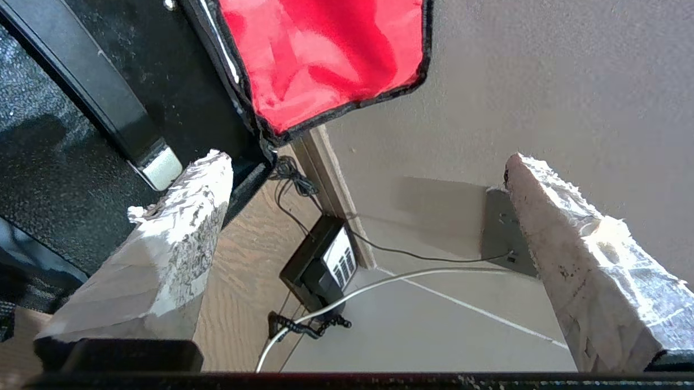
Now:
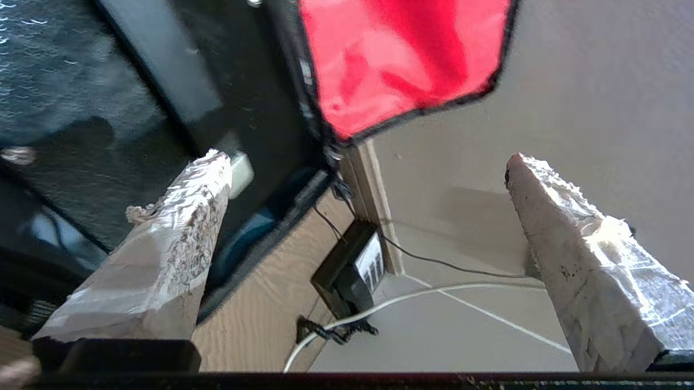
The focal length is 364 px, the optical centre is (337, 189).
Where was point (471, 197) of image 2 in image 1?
[423, 187]
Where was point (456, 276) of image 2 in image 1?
[418, 265]
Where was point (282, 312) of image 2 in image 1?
[251, 308]
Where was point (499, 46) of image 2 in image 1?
[421, 40]
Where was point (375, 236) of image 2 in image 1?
[343, 230]
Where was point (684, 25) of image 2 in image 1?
[571, 16]
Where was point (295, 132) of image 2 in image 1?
[231, 127]
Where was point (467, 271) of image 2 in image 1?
[431, 260]
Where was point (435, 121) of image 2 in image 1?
[380, 114]
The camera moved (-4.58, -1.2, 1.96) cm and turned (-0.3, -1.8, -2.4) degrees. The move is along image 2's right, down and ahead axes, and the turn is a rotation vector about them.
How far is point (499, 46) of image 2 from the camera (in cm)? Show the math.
Match in image 1: (421, 40)
Lens distortion: small
Without the rotation = (421, 40) rotated by (0.3, 1.8, 2.4) degrees = (440, 40)
Shift in x = 440 - 499 = -59 px
Pixels from centre = 440 - 337 = 103 px
Depth = (focal length * move right - pixels from centre * move ahead) / shift = (364 * (-4.58) - 103 * 1.96) / (-59) = (-1667.12 - 201.88) / (-59) = -1869 / (-59) = 31.7 cm
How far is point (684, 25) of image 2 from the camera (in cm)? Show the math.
Match in image 1: (571, 16)
Lens distortion: too large to triangulate
Depth ≈ 24.1 cm
